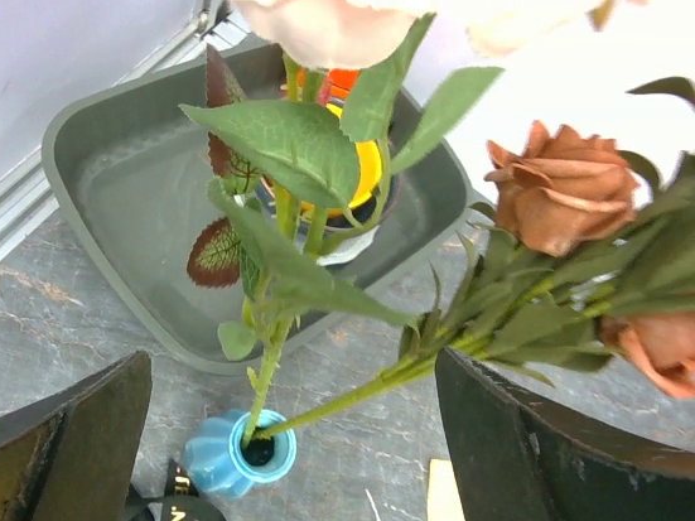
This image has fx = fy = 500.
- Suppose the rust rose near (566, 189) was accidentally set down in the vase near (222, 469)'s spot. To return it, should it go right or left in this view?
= right
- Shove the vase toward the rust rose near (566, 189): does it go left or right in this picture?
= right
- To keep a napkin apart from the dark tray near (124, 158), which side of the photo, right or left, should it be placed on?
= right
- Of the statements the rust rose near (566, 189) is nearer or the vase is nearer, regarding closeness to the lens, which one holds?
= the rust rose is nearer
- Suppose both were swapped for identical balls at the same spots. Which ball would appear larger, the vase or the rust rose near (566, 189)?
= the rust rose
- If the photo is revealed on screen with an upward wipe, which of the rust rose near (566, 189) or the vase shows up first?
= the vase
